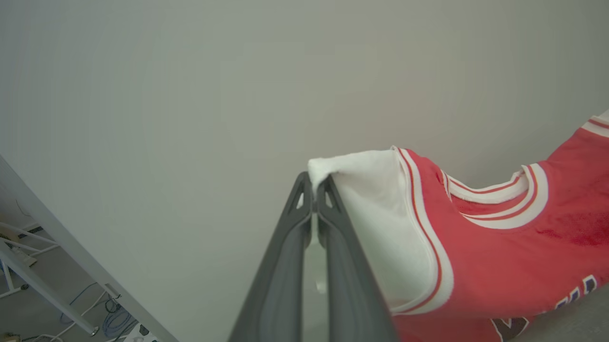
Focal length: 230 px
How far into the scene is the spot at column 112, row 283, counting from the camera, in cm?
about 33.6 centimeters

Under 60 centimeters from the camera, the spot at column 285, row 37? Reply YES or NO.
YES

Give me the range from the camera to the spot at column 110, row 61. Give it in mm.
about 273 millimeters

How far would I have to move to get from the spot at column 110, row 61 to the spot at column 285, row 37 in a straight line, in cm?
about 21.8 centimeters

